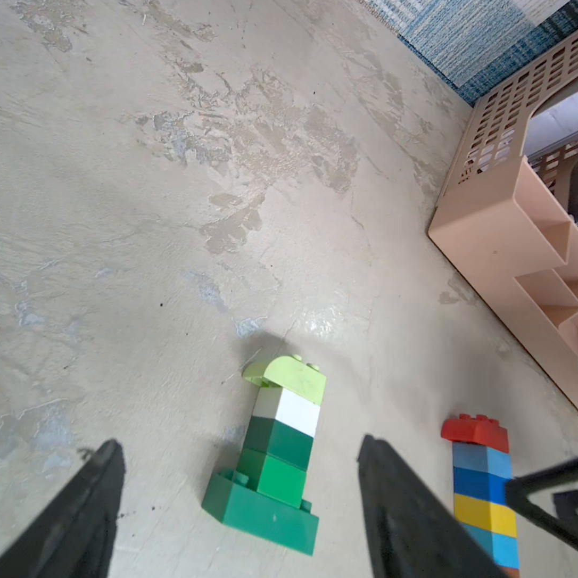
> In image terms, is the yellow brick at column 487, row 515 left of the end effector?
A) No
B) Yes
A) No
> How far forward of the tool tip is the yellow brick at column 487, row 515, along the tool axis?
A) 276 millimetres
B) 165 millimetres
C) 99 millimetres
C) 99 millimetres
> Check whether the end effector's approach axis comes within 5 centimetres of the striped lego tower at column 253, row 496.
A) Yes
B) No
B) No
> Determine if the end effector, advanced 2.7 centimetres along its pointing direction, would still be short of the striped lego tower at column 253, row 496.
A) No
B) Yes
B) Yes
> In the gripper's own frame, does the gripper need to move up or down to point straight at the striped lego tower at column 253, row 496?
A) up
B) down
B) down
